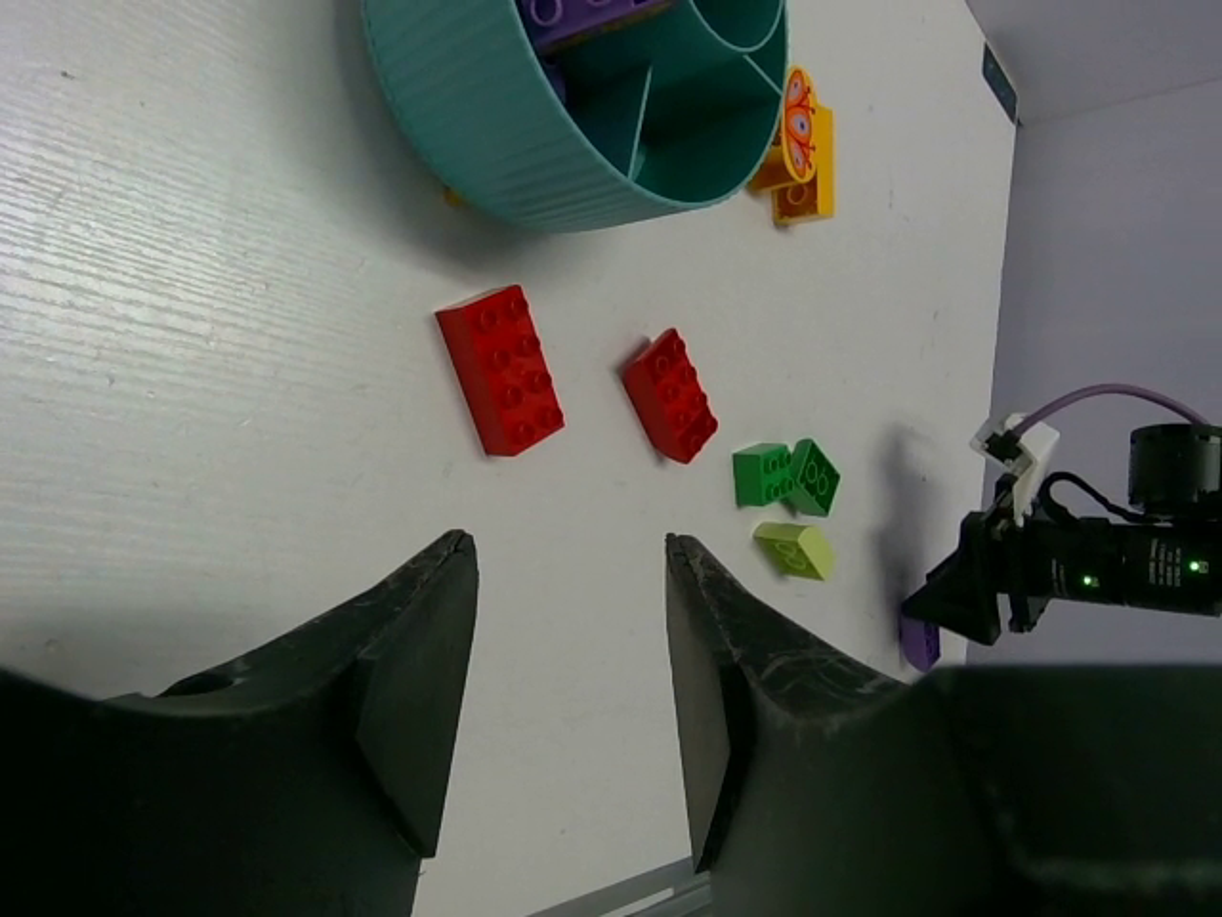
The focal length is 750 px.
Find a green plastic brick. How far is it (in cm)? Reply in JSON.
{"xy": [760, 467], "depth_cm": 43.9}
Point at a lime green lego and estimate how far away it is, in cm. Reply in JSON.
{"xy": [799, 553], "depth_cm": 46.3}
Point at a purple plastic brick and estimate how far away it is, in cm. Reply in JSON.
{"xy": [919, 639], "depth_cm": 62.1}
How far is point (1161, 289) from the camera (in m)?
0.734
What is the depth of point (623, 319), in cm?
37.5
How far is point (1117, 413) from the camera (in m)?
0.745
